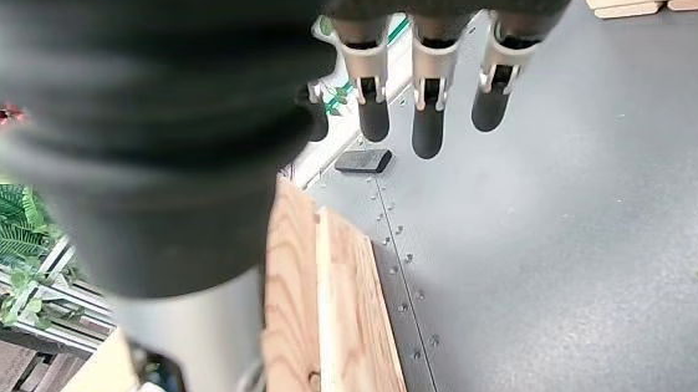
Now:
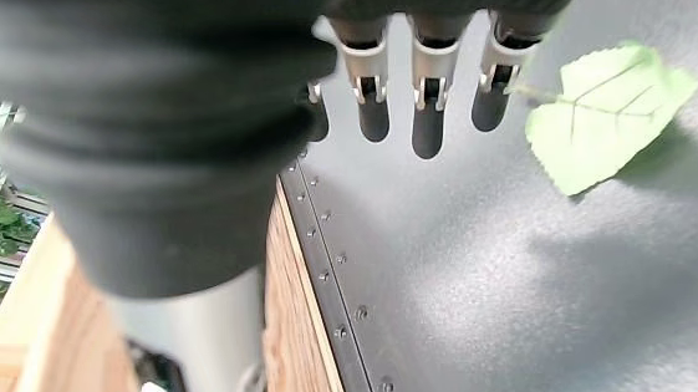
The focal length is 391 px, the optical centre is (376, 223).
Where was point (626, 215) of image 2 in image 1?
out of view
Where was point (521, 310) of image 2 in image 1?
out of view
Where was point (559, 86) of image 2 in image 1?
out of view
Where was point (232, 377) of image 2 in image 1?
on the gripper
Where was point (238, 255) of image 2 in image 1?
on the gripper
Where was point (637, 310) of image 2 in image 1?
out of view
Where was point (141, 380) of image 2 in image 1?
on the gripper
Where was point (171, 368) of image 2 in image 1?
on the gripper
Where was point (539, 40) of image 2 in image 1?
on the gripper
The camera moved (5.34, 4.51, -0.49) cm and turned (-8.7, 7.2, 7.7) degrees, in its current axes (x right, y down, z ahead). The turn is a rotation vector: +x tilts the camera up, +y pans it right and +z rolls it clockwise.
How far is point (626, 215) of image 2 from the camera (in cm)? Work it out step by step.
Match in image 1: out of view, so can't triangulate
Depth ≈ 15.4 cm
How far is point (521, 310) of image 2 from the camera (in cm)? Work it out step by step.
Match in image 1: out of view, so can't triangulate
Depth ≈ 17.0 cm
